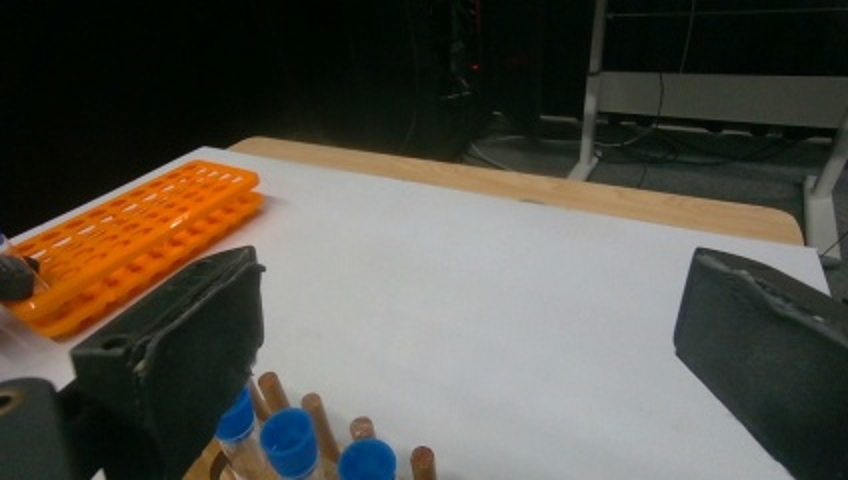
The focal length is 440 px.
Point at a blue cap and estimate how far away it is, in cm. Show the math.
Pixel: (375, 453)
Endpoints: (341, 459), (395, 459)
Size in pixels = 395 - 341 = 54 px
True size ≈ 1.6 cm
Distance from the camera = focal length · true size / size in pixels = 440 · 1.6 / 54 = 13.0 cm
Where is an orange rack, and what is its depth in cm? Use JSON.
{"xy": [113, 251], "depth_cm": 38.9}
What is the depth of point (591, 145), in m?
1.708
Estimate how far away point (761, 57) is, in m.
1.567
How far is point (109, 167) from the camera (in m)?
1.160
